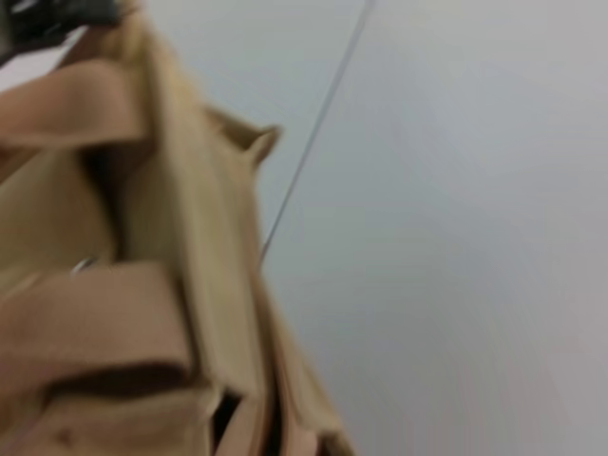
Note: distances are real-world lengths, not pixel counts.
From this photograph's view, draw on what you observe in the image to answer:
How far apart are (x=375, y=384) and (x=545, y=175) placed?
0.807ft

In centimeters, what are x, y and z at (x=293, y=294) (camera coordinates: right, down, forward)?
(-1.8, 6.8, 59.6)

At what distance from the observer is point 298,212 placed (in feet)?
2.007

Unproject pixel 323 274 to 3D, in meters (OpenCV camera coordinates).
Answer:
(0.013, 0.046, 0.587)

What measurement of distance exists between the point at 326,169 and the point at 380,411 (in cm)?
24.8

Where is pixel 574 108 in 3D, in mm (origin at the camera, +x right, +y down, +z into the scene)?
(233, -107, 514)

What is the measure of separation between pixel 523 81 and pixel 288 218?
0.267 metres

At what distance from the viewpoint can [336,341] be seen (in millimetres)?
569

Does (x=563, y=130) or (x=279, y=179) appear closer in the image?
(x=563, y=130)

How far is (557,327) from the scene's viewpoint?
488mm

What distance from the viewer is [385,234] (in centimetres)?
56.7

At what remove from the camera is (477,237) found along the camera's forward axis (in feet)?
1.735

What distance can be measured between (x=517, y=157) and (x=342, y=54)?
0.725 feet

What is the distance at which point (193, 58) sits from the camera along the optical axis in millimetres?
716

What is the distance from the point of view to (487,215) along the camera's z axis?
528mm

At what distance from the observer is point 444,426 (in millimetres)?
516

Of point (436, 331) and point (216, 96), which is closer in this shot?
point (436, 331)

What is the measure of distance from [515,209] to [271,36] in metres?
0.345

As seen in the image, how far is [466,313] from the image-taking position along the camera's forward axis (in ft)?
1.709

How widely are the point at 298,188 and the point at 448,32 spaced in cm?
21.8

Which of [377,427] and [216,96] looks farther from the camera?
[216,96]
